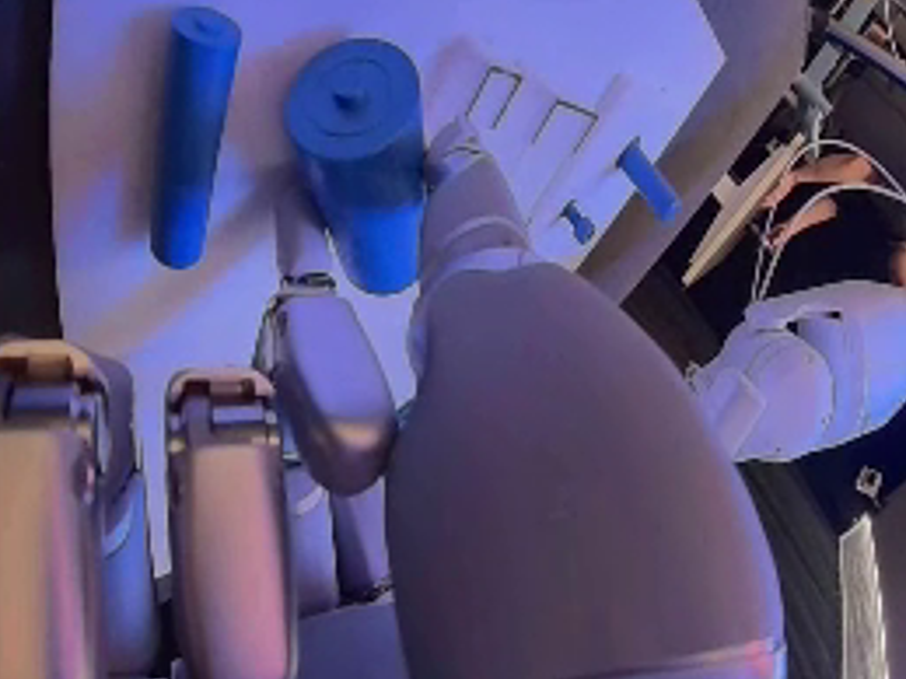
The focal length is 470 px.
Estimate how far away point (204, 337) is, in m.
0.16
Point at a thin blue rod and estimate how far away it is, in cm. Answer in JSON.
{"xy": [194, 127], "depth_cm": 8.7}
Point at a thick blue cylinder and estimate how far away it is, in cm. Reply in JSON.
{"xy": [355, 148], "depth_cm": 10.5}
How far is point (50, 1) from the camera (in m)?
0.07
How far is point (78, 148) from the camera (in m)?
0.09
